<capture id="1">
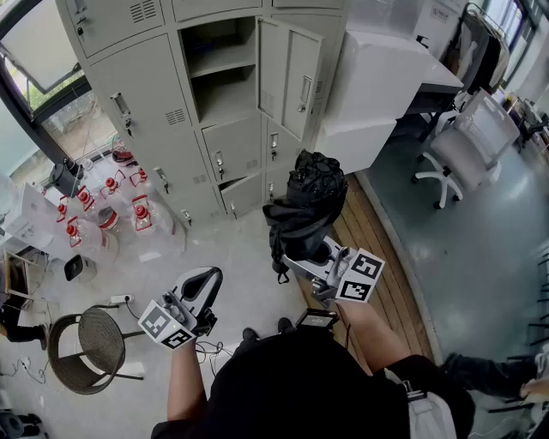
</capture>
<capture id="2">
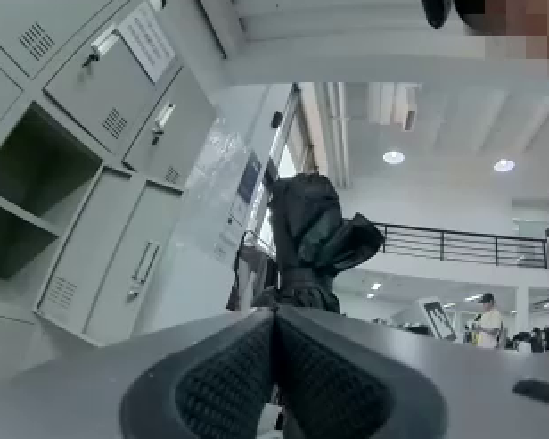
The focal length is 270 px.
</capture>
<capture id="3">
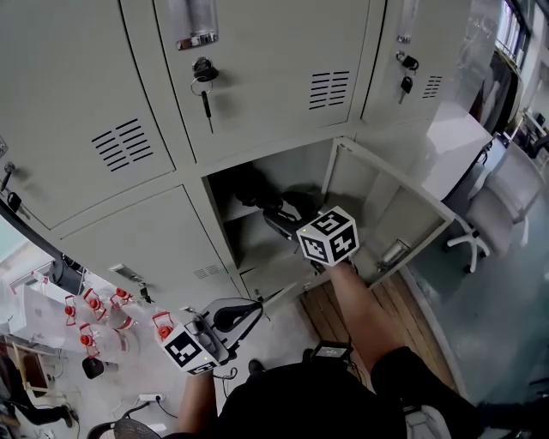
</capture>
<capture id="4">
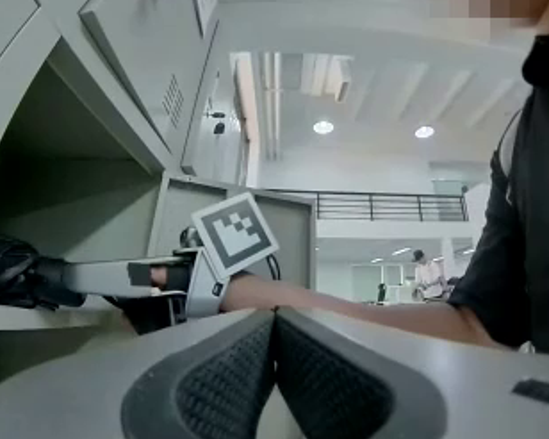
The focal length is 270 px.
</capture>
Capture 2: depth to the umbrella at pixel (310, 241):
0.28 meters
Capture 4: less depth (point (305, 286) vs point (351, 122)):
Point (305, 286)
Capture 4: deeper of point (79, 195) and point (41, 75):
Point (79, 195)
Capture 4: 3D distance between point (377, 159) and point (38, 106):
6.55 meters
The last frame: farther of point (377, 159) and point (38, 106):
Point (377, 159)
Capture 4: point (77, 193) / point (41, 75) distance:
0.25 meters
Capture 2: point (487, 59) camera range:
1.21 meters
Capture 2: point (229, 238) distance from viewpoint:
2.25 meters
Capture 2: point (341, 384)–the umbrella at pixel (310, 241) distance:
0.21 meters
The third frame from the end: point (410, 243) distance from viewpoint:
5.61 meters
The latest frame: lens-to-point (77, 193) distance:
0.40 meters
